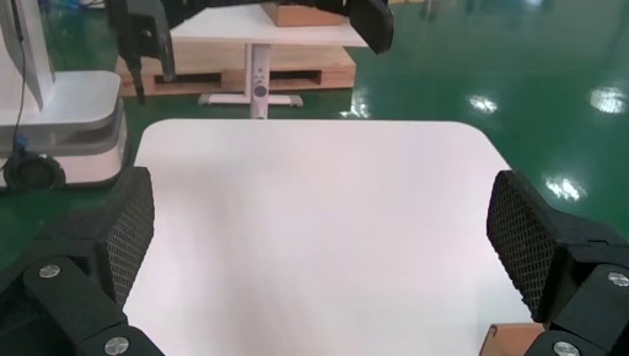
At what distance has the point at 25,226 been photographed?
173.3 cm

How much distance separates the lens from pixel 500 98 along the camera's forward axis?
103.28 inches

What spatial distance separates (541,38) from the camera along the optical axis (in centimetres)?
322.4

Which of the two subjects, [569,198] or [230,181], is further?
[569,198]

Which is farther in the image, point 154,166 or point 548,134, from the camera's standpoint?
point 548,134

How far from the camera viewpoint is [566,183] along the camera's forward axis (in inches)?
82.37

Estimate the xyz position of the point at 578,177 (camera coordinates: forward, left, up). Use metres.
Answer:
(2.132, -1.027, 0.004)

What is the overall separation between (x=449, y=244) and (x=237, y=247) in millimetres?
258

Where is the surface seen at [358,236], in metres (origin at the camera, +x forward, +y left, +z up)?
(0.672, -0.053, -0.072)

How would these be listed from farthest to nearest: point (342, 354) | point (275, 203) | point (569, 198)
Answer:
point (569, 198) > point (275, 203) > point (342, 354)

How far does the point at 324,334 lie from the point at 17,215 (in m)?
1.587

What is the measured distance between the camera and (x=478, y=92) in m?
2.685

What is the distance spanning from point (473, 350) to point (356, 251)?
0.571 feet

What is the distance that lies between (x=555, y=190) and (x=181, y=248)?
1.763m

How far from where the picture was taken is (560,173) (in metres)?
2.150

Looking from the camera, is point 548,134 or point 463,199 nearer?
point 463,199

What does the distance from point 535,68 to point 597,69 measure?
12.92 inches

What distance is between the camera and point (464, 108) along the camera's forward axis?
100.30 inches

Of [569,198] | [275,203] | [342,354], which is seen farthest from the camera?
[569,198]

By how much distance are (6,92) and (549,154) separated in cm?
202.9

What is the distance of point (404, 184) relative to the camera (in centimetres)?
75.8

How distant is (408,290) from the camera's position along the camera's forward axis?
60.7 cm

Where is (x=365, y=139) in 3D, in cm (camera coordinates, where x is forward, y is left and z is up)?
(85.0, -7.9, 6.2)
